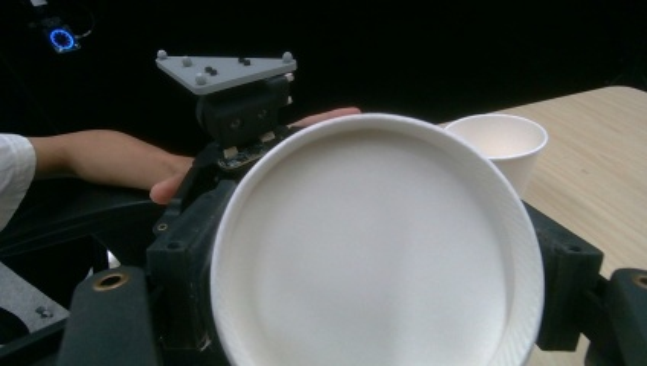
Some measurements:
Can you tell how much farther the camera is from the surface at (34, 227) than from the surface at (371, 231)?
The range offset of the surface at (34, 227) beyond the surface at (371, 231) is 296 millimetres.
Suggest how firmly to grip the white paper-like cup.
Gently, so it doesn't get crushed.
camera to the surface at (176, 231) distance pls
The estimated depth of the surface at (176, 231) from the camera is 72 millimetres.
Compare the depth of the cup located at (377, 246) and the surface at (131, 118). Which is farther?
As for the cup located at (377, 246) and the surface at (131, 118), the farther away is the surface at (131, 118).
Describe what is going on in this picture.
A black gripper holds a round white object in the foreground, with its open or flat face toward the camera. A person's arm reaches in from the left behind a grey triangular plate with small round markers. Part of a light wooden table shows on the right, and the background is very dark.
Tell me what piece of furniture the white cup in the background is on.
A light wooden table.
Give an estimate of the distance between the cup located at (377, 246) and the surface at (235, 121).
The real-world distance between the cup located at (377, 246) and the surface at (235, 121) is approximately 157 millimetres.
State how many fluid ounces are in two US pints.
32 fluid ounces.
